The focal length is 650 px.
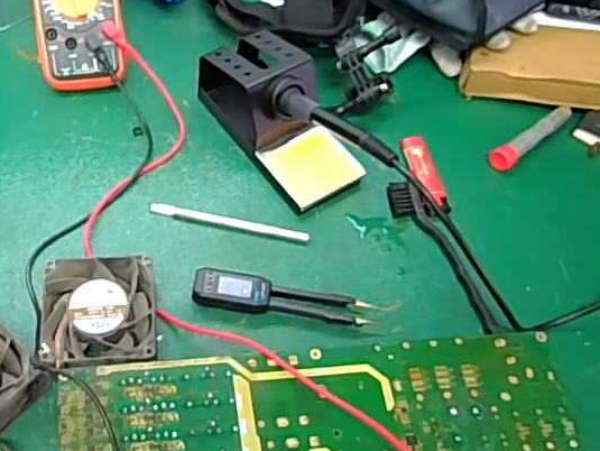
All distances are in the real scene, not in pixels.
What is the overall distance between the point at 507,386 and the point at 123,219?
0.316 meters

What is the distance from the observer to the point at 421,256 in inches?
22.06

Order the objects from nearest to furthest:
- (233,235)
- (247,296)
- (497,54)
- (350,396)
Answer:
1. (350,396)
2. (247,296)
3. (233,235)
4. (497,54)

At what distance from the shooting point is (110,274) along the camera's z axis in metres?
0.467

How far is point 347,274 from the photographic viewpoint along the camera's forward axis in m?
0.542

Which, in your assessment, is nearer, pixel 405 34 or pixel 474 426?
pixel 474 426

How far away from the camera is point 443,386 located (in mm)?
461

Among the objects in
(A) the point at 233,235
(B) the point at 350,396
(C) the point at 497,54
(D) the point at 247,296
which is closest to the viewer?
(B) the point at 350,396

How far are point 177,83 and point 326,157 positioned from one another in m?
0.162

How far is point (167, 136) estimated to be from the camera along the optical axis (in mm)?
594

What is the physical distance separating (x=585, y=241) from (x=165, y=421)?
0.394 metres

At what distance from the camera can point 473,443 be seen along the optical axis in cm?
44.3

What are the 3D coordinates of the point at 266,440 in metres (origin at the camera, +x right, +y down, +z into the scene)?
(-0.023, 0.139, 0.416)

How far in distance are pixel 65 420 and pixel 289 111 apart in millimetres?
302

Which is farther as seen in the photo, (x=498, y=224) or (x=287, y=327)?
(x=498, y=224)

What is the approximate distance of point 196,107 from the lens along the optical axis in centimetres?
61.2

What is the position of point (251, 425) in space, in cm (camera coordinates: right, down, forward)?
(-3.2, 13.1, 42.0)

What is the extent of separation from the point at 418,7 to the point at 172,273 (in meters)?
0.338

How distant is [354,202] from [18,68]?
0.345m

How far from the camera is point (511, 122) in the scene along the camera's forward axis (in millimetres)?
652

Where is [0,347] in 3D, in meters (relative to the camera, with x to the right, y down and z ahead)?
(-0.211, 0.086, 0.429)

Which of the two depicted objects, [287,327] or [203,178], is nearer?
[287,327]

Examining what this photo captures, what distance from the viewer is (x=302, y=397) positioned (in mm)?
438
